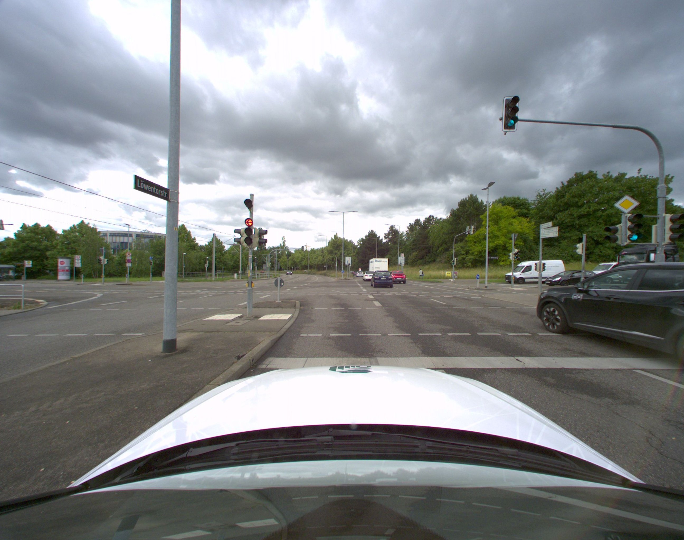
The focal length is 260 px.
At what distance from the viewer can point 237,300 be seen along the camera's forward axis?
43.2 feet

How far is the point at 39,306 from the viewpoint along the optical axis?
11.3 metres

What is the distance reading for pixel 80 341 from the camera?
18.5 feet

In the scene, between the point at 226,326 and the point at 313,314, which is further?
the point at 313,314

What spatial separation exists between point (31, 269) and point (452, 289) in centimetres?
7912

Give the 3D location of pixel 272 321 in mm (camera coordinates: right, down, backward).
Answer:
(-2181, 1538, -7508)

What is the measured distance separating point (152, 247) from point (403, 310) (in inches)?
2600

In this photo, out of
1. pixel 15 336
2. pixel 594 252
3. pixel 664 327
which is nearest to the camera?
pixel 664 327

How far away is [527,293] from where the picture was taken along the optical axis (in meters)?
16.2

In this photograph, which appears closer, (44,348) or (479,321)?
(44,348)

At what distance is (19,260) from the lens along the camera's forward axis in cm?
5205

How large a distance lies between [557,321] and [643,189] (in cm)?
5513

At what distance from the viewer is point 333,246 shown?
6342cm

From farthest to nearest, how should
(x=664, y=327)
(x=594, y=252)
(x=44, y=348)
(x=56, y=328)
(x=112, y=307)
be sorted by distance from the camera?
(x=594, y=252), (x=112, y=307), (x=56, y=328), (x=44, y=348), (x=664, y=327)

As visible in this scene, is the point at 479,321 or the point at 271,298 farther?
the point at 271,298

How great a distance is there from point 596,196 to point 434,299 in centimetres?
4798

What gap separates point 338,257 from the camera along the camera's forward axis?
201ft

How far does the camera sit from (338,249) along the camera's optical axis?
63.2 metres

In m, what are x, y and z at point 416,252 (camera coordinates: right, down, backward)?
(19.45, -4.48, -71.12)

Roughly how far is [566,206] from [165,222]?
194ft

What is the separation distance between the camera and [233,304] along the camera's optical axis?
11.4 m

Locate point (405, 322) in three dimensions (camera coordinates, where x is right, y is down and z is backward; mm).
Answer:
(1697, 1516, -7326)

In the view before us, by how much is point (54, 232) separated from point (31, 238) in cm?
448
